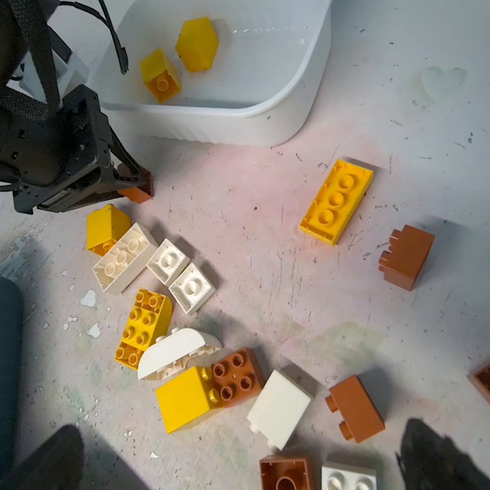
Would moving the yellow lego at (345, 187) a bit to the right, as the camera sees it, bring it sideways closer to the heart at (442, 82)?

Yes

Between saying the heart is on the photo's right and saying it is on the photo's left, which is accurate, the second or the first?

The first

Someone sees this photo reflected in a mirror. Which half, right or left, should they look at to find the yellow lego at (345, 187)?

Left

If pixel rows were numbered from the bottom of the photo upward, which of the yellow lego at (345, 187) or the heart would sit on a lower-numbered row?

The yellow lego

